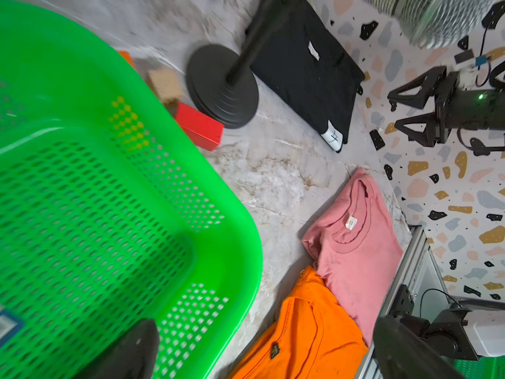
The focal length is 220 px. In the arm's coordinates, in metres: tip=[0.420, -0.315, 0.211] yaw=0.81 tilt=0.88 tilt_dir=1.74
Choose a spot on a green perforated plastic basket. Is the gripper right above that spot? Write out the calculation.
Green perforated plastic basket: at (107, 233)
Where the gripper would land: (168, 280)
Gap right in the picture ≈ -0.063 m
Gap up in the picture ≈ 0.047 m
Picture right, in the arm's axes = (cos(yaw), sin(yaw)) = (cos(0.81), sin(0.81)) = (0.689, 0.724)
Picture up, in the arm's axes = (-sin(yaw), cos(yaw)) = (-0.724, 0.689)
Move = gap right × picture right + gap up × picture up = -0.063 × (0.689, 0.724) + 0.047 × (-0.724, 0.689) = (-0.077, -0.013) m
Goal = tip + move = (0.420, -0.315) + (-0.077, -0.013) = (0.343, -0.328) m
Distance to move = √((-0.077)² + (-0.013)²) = 0.078 m
Lined up (within 0.02 m)? 0.078 ≥ 0.02, so no
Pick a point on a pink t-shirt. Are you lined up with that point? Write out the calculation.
Pink t-shirt: at (358, 254)
Where the gripper would land: (168, 280)
Gap right in the picture ≈ 0.341 m
Gap up in the picture ≈ 0.023 m
Picture right, in the arm's axes = (cos(yaw), sin(yaw)) = (cos(0.81), sin(0.81)) = (0.689, 0.724)
Picture up, in the arm's axes = (-sin(yaw), cos(yaw)) = (-0.724, 0.689)
Move = gap right × picture right + gap up × picture up = 0.341 × (0.689, 0.724) + 0.023 × (-0.724, 0.689) = (0.218, 0.263) m
Goal = tip + move = (0.420, -0.315) + (0.218, 0.263) = (0.638, -0.052) m
Distance to move = √(0.218² + 0.263²) = 0.342 m
Lined up (within 0.02 m)? 0.342 ≥ 0.02, so no
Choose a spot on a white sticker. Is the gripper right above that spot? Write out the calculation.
White sticker: at (351, 221)
Where the gripper would land: (168, 280)
Gap right in the picture ≈ 0.314 m
Gap up in the picture ≈ 0.081 m
Picture right, in the arm's axes = (cos(yaw), sin(yaw)) = (cos(0.81), sin(0.81)) = (0.689, 0.724)
Picture up, in the arm's axes = (-sin(yaw), cos(yaw)) = (-0.724, 0.689)
Move = gap right × picture right + gap up × picture up = 0.314 × (0.689, 0.724) + 0.081 × (-0.724, 0.689) = (0.158, 0.283) m
Goal = tip + move = (0.420, -0.315) + (0.158, 0.283) = (0.578, -0.032) m
Distance to move = √(0.158² + 0.283²) = 0.324 m
Lined up (within 0.02 m)? 0.324 ≥ 0.02, so no
